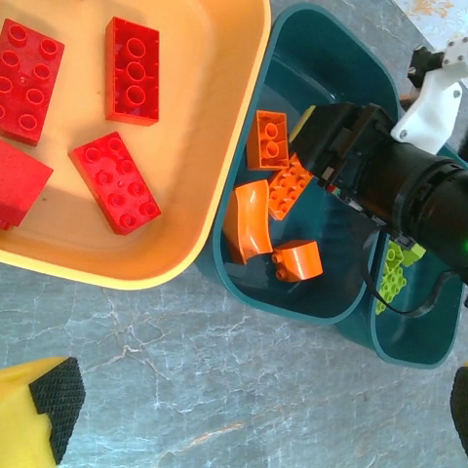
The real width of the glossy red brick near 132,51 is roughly 1.4 inches.
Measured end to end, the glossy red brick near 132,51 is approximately 2.6 inches.
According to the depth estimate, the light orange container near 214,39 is 12.2 inches from the camera.
